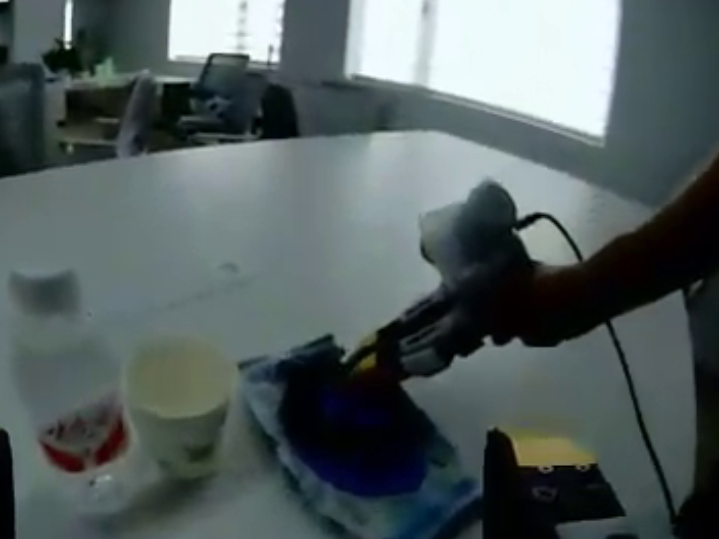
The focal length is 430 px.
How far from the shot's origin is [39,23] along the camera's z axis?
328.7 centimetres

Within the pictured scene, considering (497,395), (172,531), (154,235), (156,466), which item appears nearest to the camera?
(172,531)

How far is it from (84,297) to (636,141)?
2.198m

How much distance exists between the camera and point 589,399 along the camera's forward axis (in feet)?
1.233

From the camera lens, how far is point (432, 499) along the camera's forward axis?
0.266 metres

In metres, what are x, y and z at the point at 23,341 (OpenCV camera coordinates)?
(-0.147, 0.038, 0.150)

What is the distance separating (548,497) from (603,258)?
26.7cm

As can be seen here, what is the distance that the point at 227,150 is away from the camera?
0.903m

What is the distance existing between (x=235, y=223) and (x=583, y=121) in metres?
1.973

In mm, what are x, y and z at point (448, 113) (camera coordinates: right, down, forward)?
(531, -860, 2312)

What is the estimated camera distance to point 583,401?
0.372 metres

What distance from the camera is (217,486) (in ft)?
0.841

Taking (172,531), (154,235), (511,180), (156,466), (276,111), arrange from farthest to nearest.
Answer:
(276,111) → (511,180) → (154,235) → (156,466) → (172,531)

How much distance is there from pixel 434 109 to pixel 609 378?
2.210 metres

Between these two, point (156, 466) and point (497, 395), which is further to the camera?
point (497, 395)

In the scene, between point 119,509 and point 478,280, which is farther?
point 478,280

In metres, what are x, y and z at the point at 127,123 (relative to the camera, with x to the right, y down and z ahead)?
(-1.111, -0.706, 1.796)

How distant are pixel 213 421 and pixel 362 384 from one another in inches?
5.58

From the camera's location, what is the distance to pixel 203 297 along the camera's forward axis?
43.6 cm

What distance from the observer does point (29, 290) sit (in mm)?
144

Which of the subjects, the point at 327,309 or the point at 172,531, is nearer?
the point at 172,531

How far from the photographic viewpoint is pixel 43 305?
0.489 ft

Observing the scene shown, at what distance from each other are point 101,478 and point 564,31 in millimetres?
2381
